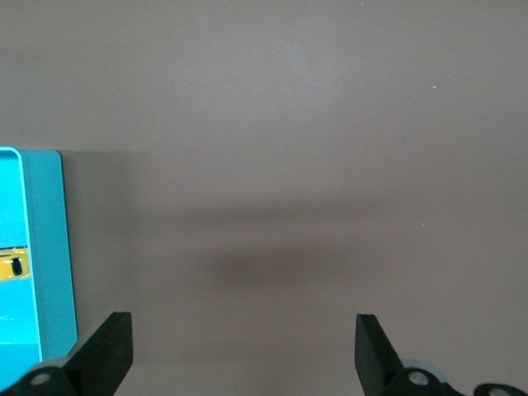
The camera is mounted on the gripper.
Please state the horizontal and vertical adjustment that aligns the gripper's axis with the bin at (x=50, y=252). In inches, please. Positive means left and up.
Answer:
(11.1, -2.6)
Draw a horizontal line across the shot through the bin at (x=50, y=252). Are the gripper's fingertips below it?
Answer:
yes
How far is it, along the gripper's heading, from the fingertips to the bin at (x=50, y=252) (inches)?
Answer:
13.0
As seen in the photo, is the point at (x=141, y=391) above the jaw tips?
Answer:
no
